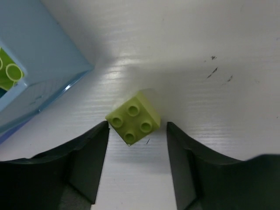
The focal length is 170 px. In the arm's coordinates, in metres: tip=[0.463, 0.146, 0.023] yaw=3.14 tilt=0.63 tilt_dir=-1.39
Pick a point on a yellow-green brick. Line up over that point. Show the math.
Yellow-green brick: at (10, 70)
Where the gripper would land: (137, 125)
Gap right in the picture ≈ -0.088 m
Gap up in the picture ≈ 0.049 m
Picture right, in the arm's axes = (cos(yaw), sin(yaw)) = (cos(3.14), sin(3.14)) = (-1.000, 0.002)
Picture up, in the arm's axes = (-sin(yaw), cos(yaw)) = (-0.002, -1.000)
Move = gap right × picture right + gap up × picture up = -0.088 × (-1.000, 0.002) + 0.049 × (-0.002, -1.000) = (0.088, -0.049) m
Target = tip + move = (0.463, 0.146) + (0.088, -0.049) = (0.551, 0.097) m
Length of the move = √(0.088² + (-0.049)²) = 0.101 m
Lined up to begin with (within 0.02 m)? 0.101 ≥ 0.02, so no
